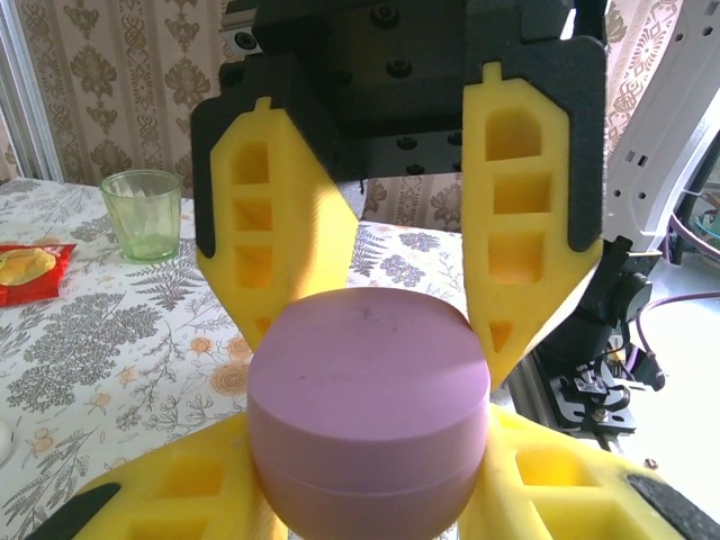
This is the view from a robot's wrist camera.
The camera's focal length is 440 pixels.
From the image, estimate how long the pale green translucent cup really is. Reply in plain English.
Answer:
It's about 11.0 cm long.
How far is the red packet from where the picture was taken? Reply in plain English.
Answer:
About 45.6 cm from the camera.
